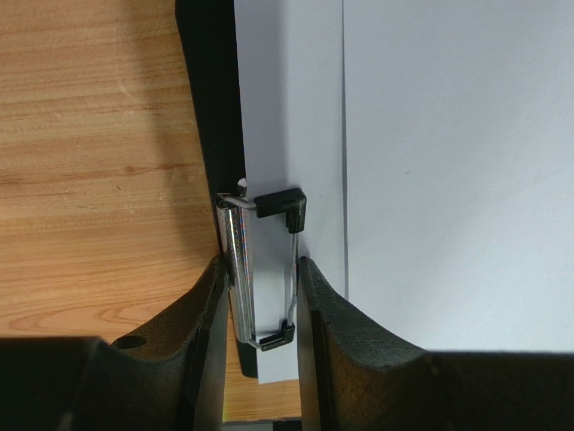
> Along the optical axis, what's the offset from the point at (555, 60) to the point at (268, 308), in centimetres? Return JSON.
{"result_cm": 6.5}
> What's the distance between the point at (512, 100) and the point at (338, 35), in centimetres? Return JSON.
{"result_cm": 5.3}
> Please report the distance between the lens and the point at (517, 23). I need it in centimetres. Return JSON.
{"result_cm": 9.2}
